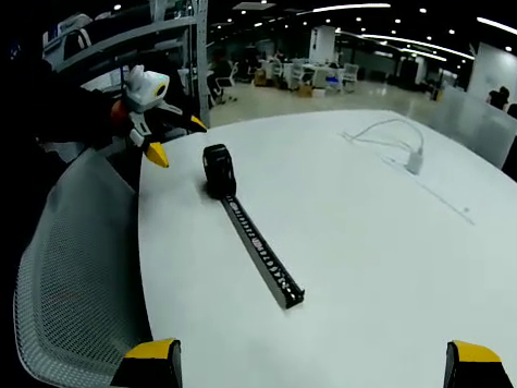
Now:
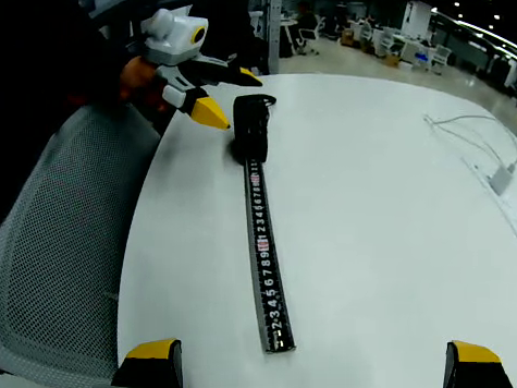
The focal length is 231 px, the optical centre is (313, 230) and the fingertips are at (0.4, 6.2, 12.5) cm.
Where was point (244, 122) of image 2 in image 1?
[214, 168]
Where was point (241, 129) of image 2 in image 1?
[212, 173]
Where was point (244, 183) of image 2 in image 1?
[225, 213]
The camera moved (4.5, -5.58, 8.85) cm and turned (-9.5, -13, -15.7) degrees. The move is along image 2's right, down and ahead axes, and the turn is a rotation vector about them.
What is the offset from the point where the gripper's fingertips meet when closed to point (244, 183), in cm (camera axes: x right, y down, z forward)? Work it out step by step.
Same point in image 1: (225, 213)
Lens distortion: small
With the camera's turn undone = (225, 213) rotated by (9.5, 13, 15.7) degrees = (291, 160)
Disparity in x = 291 - 244 = 47 px
Pixels from centre = 291 - 313 = -22 px
Depth = (focal length * move right - pixels from centre * move ahead) / disparity = (231 * 4.5 - (-22) * 8.85) / 47 = (1039.5 - (-194.7)) / 47 = 1234.2 / 47 = 26.3 cm
Right of the camera: about -8.3 cm
Down from the camera: about -5.6 cm
From the fingertips = (right, down, depth) - fingertips = (-8.3, -5.6, 26.3) - (0.4, 6.2, 12.5) = (-8.7, -11.8, 13.8) cm
Between the fingers? no
